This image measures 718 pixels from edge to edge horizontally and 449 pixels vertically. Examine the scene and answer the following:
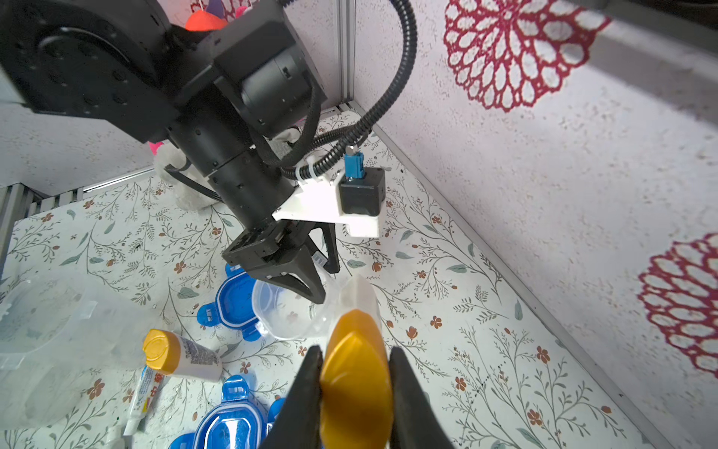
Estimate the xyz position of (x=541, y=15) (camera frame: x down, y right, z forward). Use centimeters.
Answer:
(-21.1, 20.6, 27.7)

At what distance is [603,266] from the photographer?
317mm

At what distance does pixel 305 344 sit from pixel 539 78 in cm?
43.9

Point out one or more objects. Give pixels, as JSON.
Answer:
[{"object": "clear cup", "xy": [285, 316]}]

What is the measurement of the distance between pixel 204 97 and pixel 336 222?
113mm

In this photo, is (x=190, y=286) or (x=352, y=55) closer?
(x=190, y=286)

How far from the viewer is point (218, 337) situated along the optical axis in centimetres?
35.7

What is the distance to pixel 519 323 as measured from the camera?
14.65 inches

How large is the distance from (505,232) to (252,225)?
0.407m

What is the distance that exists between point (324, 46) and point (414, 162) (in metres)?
0.348

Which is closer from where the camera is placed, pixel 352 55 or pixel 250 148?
pixel 250 148

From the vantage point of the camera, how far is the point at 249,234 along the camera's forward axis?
0.706 ft

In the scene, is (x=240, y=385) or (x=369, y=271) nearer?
(x=240, y=385)

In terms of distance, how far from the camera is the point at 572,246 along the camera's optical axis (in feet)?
1.120

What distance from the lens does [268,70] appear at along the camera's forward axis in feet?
0.545

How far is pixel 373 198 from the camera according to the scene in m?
0.181

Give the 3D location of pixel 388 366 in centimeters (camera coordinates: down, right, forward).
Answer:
(4.5, 1.1, 8.3)

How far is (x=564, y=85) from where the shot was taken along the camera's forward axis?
28.3 centimetres
